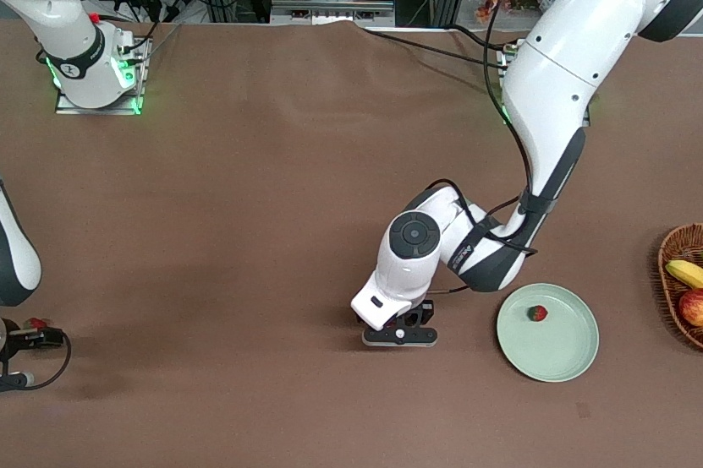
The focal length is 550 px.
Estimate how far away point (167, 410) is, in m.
1.042
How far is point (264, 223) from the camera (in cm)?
116.5
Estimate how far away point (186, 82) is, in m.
1.284
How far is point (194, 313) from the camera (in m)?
1.105
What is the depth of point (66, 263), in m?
1.140
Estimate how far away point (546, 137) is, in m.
0.689
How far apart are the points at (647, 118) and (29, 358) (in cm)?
142.2
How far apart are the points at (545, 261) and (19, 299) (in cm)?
96.3
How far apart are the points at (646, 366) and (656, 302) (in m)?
0.140
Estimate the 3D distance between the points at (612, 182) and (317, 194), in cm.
63.8
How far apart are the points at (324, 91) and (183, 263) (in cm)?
51.3
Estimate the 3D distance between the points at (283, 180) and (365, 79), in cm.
31.1
